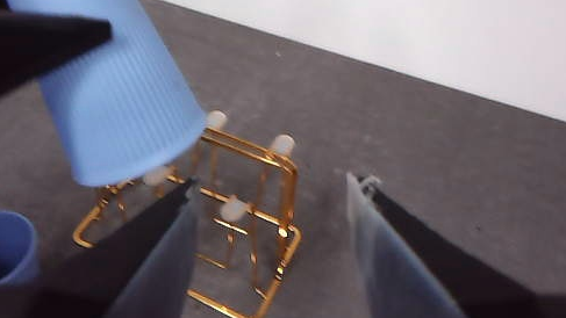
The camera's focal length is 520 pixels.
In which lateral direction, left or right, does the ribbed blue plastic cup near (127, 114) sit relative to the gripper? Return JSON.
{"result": "left"}
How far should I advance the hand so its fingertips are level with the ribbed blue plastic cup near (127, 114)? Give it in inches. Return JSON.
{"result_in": 4}
